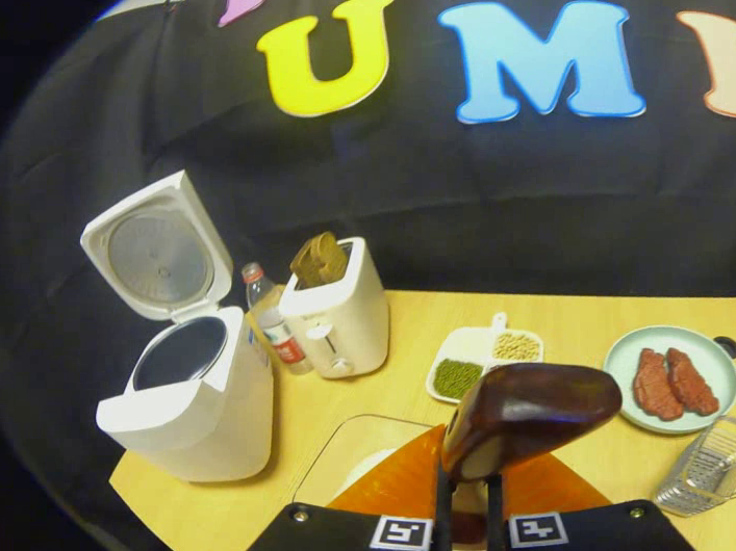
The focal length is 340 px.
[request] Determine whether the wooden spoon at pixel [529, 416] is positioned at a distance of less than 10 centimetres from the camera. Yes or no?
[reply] yes
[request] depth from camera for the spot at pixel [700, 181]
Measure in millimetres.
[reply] The camera sees the spot at pixel [700, 181] at a depth of 345 millimetres.
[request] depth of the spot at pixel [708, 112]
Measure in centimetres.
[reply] Relative to the camera, the spot at pixel [708, 112] sits at a depth of 27.2 centimetres.
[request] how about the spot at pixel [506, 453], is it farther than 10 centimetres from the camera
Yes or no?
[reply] no
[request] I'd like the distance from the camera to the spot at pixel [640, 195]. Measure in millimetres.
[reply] Relative to the camera, the spot at pixel [640, 195] sits at a depth of 427 millimetres.
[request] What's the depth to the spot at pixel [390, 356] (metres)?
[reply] Relative to the camera, the spot at pixel [390, 356] sits at a depth of 0.523 metres.
